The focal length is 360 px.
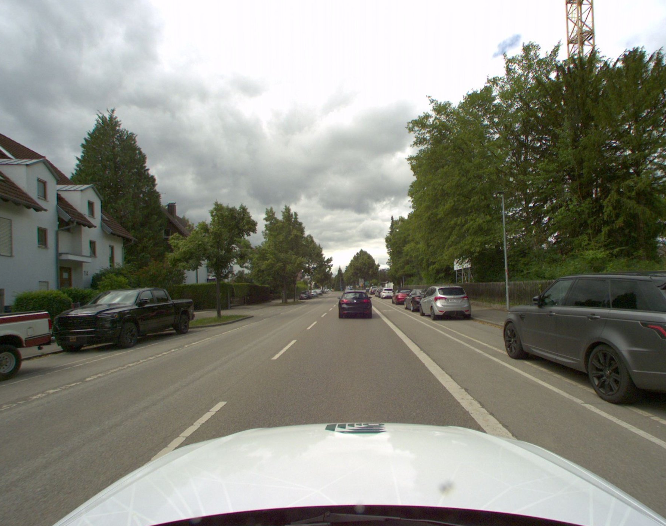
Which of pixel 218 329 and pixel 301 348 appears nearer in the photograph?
pixel 301 348

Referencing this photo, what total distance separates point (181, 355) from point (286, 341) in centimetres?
286

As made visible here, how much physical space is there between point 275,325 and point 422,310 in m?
7.94

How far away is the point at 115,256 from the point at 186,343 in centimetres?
1797

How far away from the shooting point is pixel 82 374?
302 inches

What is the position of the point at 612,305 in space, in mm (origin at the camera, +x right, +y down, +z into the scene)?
(3777, 568, 4659)

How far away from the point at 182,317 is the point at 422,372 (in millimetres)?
11877

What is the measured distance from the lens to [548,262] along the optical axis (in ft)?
53.3

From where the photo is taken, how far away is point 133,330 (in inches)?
469

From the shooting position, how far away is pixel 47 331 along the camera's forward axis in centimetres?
865

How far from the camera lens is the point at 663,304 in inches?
156

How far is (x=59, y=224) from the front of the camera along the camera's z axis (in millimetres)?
21445

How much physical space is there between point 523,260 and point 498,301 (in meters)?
3.17

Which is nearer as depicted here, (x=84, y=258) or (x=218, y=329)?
(x=218, y=329)

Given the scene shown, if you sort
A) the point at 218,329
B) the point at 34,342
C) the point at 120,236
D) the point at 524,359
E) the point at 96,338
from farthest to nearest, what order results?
the point at 120,236 > the point at 218,329 > the point at 96,338 > the point at 34,342 > the point at 524,359

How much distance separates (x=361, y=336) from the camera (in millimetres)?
11058

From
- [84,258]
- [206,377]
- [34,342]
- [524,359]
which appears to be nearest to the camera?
[206,377]

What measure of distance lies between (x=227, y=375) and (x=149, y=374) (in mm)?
1749

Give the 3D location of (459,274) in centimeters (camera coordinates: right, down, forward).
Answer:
(1313, 119, 3665)

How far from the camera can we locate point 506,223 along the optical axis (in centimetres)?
1770

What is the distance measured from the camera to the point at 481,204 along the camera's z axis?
69.2 ft

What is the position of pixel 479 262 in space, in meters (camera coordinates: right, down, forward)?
(10.09, -0.01, 24.24)

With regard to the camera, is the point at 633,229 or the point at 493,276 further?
the point at 493,276
